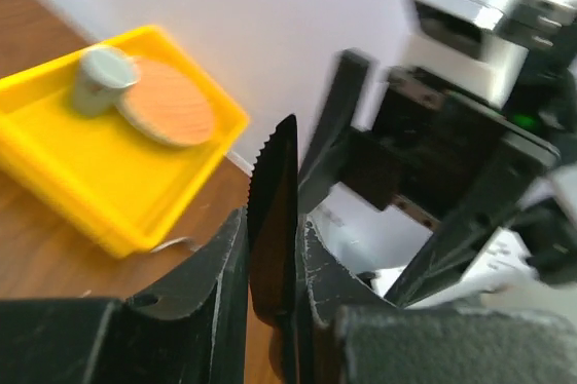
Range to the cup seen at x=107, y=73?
roughly 20.2 inches

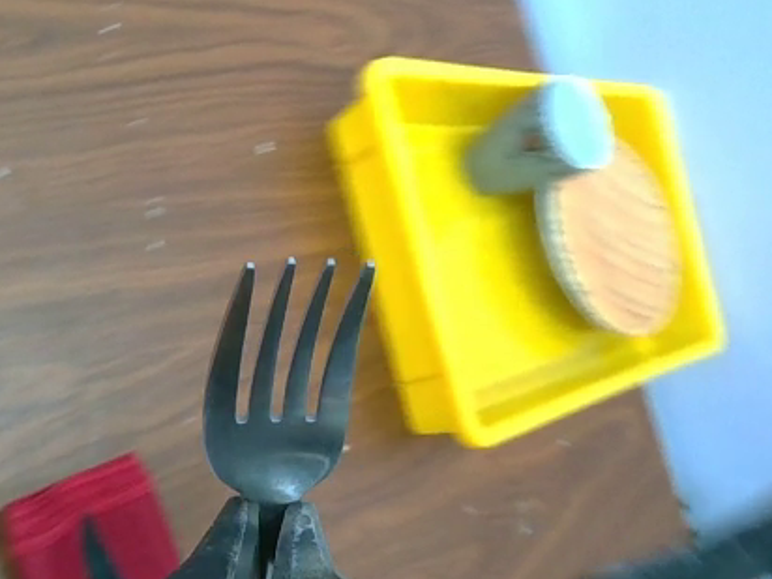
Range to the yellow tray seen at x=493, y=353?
roughly 22.1 inches

